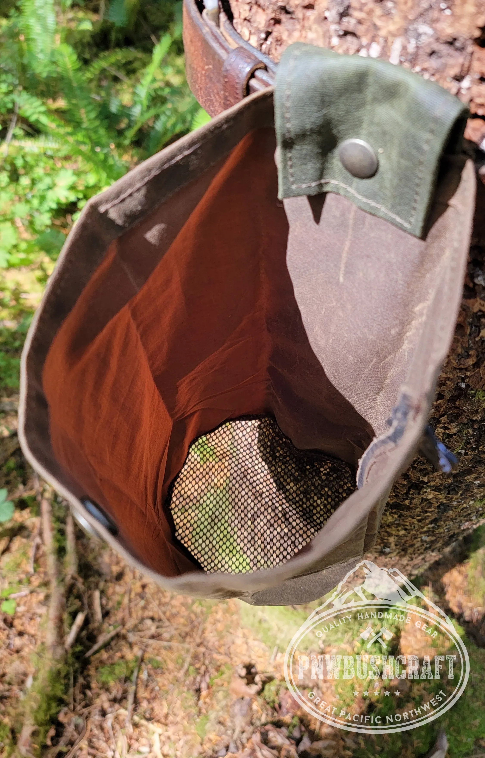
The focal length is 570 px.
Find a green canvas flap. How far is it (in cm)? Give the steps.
Pixel: (367, 117)
Edge pixels: (276, 86), (438, 168)
Size in pixels = sqrt((438 - 276)**2 + (168 - 86)**2) = 182 px
True size ~ 6.5 cm
Distance = focal length * true size / size in pixels = 570 * 6.5 / 182 = 20.4 cm
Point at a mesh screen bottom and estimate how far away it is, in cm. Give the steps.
Pixel: (253, 496)
Edge pixels: (174, 518), (352, 468)
Size in pixels = sqrt((352 - 174)**2 + (518 - 468)**2) = 185 px
True size ~ 13.1 cm
Distance = focal length * true size / size in pixels = 570 * 13.1 / 185 = 40.4 cm
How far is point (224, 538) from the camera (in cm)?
39.9
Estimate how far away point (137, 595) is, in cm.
52.3
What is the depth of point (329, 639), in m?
0.487
